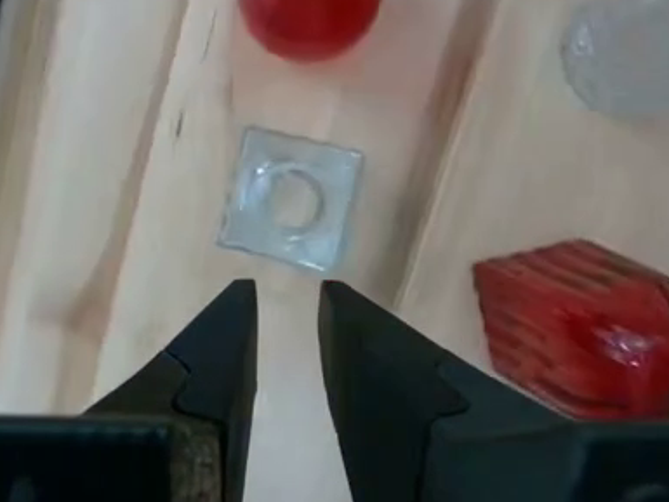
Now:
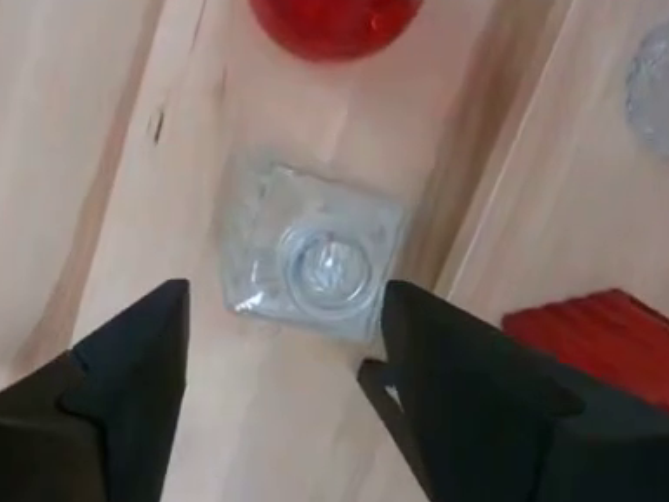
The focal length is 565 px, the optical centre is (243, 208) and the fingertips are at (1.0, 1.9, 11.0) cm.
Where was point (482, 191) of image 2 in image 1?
[445, 156]
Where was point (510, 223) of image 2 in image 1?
[470, 181]
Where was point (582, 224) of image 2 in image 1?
[541, 180]
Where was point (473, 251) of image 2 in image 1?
[439, 207]
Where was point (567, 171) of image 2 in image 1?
[519, 132]
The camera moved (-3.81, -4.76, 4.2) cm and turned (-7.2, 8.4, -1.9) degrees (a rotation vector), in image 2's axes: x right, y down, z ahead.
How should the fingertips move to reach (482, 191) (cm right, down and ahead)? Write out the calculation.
Match in image 1: (445, 156)
Lens distortion: small
Without the rotation = (445, 156) rotated by (7.2, -8.4, 1.9) degrees = (361, 92)
Disparity in x = 361 - 482 = -121 px
Pixels from centre = 361 - 243 = 118 px
Depth = (focal length * move right - pixels from centre * move ahead) / disparity = (565 * (-3.81) - 118 * 4.2) / (-121) = (-2152.65 - 495.6) / (-121) = -2648.25 / (-121) = 21.9 cm
Right of the camera = (x - centre x) * depth / focal length = (482 - 243) * 21.9 / 565 = 9.3 cm
Down from the camera = (y - centre y) * depth / focal length = (191 - 208) * 21.9 / 565 = -0.7 cm
From the fingertips = (right, down, depth) - fingertips = (9.3, -0.7, 21.9) - (1.0, 1.9, 11.0) = (8.3, -2.6, 10.9) cm
Is that point where the fingertips would close? no
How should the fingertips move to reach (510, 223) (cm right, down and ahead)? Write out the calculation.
Match in image 1: (470, 181)
Lens distortion: small
Without the rotation = (470, 181) rotated by (7.2, -8.4, 1.9) degrees = (383, 118)
Disparity in x = 383 - 510 = -127 px
Pixels from centre = 383 - 243 = 140 px
Depth = (focal length * move right - pixels from centre * move ahead) / disparity = (565 * (-3.81) - 140 * 4.2) / (-127) = (-2152.65 - 588) / (-127) = -2740.65 / (-127) = 21.6 cm
Right of the camera = (x - centre x) * depth / focal length = (510 - 243) * 21.6 / 565 = 10.2 cm
Down from the camera = (y - centre y) * depth / focal length = (223 - 208) * 21.6 / 565 = 0.6 cm
From the fingertips = (right, down, depth) - fingertips = (10.2, 0.6, 21.6) - (1.0, 1.9, 11.0) = (9.2, -1.3, 10.6) cm
Is that point where the fingertips would close? no
